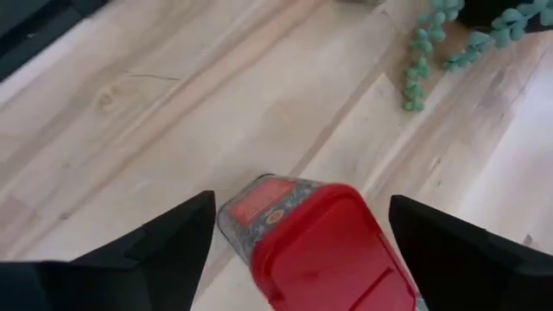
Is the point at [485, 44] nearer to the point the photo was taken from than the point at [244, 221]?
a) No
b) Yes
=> a
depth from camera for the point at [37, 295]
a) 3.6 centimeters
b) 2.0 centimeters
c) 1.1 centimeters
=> a
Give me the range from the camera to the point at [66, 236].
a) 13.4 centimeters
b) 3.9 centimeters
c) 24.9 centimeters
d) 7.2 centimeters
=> a
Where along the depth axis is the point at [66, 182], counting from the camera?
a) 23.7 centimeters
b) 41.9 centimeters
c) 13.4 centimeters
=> c
